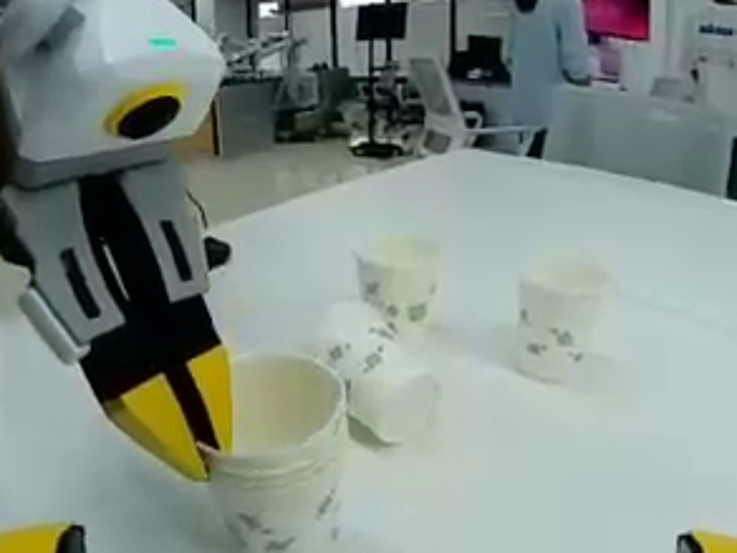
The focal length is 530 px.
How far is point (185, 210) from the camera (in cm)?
21.6
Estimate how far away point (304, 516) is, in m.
0.219
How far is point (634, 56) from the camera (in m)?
4.176
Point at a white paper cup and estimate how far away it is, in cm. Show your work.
Position in the image: (400, 268)
Endpoints: (359, 285), (435, 285)
Span in pixels = 435 - 359 = 76 px
Real span ≈ 6.1 cm
Distance = focal length · real span / span in pixels = 530 · 6.1 / 76 = 42.5 cm
